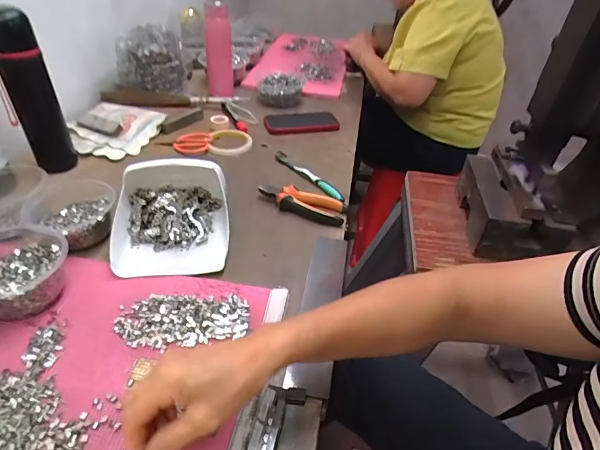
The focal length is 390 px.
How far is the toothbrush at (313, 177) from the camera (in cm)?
72.1
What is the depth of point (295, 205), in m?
0.63
